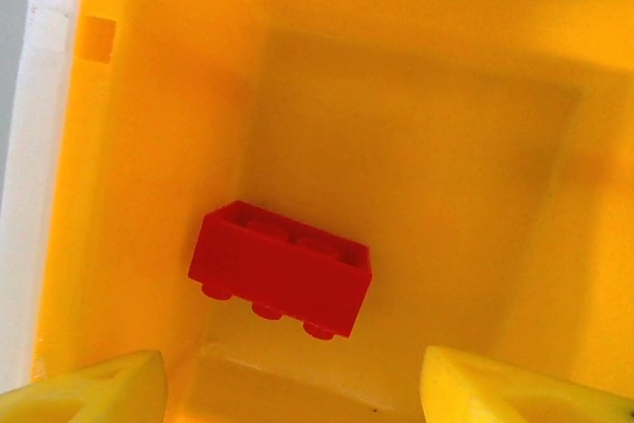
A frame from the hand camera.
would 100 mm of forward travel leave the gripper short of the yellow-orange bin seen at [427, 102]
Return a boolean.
False
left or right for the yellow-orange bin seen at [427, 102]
I'm going with right.
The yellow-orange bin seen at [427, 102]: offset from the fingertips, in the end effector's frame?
Go 4.2 cm right, 4.3 cm up and 6.6 cm forward.
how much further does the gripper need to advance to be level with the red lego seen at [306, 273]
About 2.8 cm.
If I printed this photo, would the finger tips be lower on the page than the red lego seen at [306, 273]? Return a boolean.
True.
